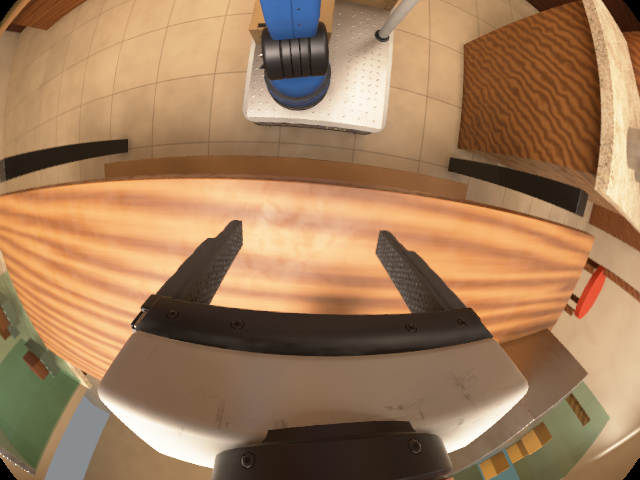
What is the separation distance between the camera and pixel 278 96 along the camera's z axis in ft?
1.91

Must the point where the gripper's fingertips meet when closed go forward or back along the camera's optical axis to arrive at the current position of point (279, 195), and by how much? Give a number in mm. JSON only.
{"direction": "forward", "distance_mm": 77}

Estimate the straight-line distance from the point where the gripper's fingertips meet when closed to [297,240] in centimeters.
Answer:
10.4

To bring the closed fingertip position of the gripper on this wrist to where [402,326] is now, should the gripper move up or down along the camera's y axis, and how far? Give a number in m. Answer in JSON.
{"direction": "down", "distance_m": 0.032}

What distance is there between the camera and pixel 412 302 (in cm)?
13.6

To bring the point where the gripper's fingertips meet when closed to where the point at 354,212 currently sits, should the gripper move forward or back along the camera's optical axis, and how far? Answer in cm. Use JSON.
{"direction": "forward", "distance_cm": 9.2}

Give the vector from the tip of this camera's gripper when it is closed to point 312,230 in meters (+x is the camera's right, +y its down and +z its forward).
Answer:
(-0.002, -0.010, 0.098)

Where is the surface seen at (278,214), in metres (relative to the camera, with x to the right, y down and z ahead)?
(-0.053, -0.033, 0.295)

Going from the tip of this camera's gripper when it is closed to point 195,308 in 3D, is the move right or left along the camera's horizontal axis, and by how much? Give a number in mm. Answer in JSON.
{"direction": "left", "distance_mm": 35}

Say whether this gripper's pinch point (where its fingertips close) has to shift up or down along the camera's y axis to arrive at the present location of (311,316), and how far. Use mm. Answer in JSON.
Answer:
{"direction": "down", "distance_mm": 28}

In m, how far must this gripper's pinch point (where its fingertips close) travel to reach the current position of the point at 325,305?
0.18

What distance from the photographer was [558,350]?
1.277ft

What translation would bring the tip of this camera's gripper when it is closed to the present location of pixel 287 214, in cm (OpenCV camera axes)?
(-3.4, -3.0, 8.7)

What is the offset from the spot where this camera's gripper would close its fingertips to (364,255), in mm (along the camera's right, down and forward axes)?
(71, 24, 117)

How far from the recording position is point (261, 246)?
1.018 feet

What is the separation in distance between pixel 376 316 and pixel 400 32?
138.3 cm

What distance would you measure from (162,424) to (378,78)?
0.97m

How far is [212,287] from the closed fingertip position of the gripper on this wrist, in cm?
10.3

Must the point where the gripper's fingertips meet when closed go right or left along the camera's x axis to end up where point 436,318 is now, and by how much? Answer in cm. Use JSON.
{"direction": "right", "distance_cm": 5.3}

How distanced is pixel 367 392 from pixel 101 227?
456mm
